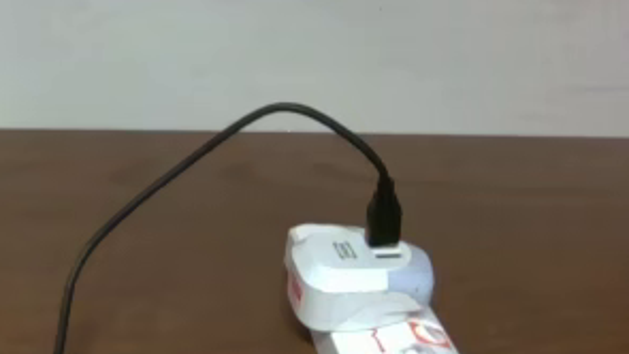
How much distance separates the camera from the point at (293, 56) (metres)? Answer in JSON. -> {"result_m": 0.612}
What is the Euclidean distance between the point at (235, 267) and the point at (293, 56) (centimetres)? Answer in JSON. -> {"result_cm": 24.1}
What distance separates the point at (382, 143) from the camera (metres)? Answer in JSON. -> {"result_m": 0.644}
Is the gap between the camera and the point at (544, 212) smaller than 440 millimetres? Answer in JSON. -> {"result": false}
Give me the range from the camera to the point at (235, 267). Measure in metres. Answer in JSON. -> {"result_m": 0.433}
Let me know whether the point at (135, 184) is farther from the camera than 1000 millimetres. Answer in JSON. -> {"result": false}
